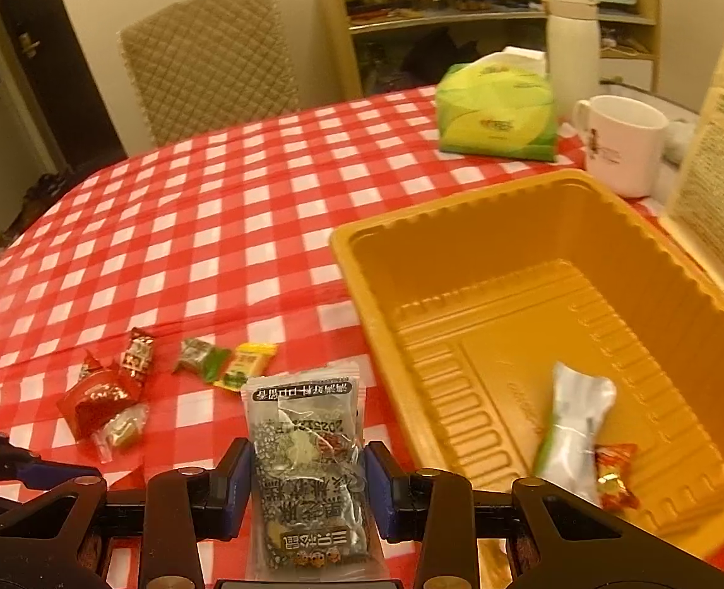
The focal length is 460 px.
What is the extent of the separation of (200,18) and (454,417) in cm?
120.2

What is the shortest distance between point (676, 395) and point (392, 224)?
0.743 ft

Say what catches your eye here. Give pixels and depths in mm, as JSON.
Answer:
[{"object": "orange tray", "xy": [468, 230], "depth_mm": 336}, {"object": "white flask", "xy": [572, 43], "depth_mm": 478}, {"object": "silver-green packet", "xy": [572, 432], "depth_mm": 228}, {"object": "green tissue pack", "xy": [499, 113], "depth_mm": 461}, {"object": "padded chair", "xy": [209, 62], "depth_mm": 1105}, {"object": "small red candy", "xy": [616, 467], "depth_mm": 213}]

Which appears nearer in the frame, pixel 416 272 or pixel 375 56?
pixel 416 272

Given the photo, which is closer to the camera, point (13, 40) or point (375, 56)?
point (375, 56)

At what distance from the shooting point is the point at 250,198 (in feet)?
1.663

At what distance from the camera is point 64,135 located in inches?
105.82

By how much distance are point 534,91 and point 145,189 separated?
501 mm

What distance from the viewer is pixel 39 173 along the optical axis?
2623mm

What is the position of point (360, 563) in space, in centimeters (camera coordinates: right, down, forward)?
(0.1, 7.5, 11.8)

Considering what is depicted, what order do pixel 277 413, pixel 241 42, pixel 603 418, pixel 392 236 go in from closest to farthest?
pixel 277 413 → pixel 603 418 → pixel 392 236 → pixel 241 42

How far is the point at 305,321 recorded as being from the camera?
1.145 ft

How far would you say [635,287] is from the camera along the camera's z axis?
0.295 meters

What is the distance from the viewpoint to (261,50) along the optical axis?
1.116 m

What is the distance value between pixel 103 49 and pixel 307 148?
42.58 inches

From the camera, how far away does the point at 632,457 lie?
21.9 centimetres

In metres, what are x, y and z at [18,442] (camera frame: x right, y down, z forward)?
(-0.278, 0.116, 0.296)

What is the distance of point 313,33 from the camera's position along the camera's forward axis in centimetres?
126.8
